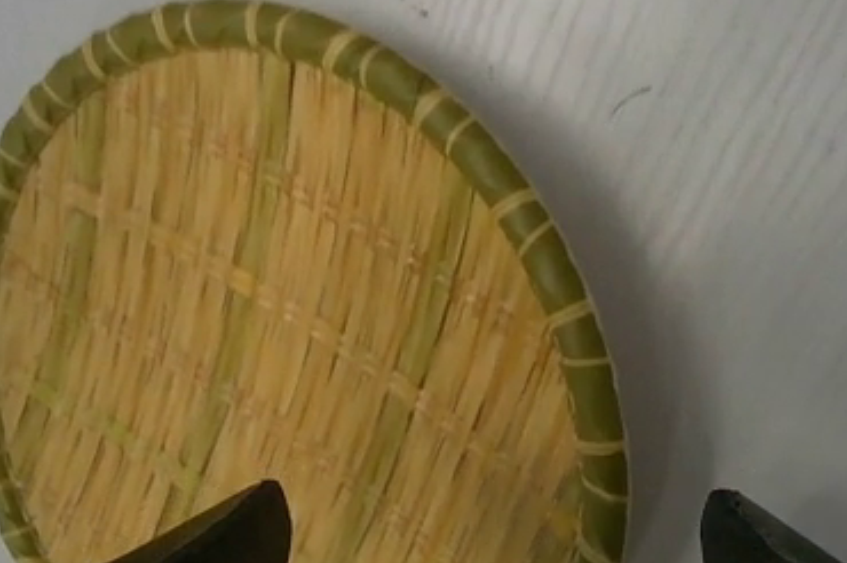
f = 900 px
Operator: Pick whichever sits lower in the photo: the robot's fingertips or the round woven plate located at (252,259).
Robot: the robot's fingertips
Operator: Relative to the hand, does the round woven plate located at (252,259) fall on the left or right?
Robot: left
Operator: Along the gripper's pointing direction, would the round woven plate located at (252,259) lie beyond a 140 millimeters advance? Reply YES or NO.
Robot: NO
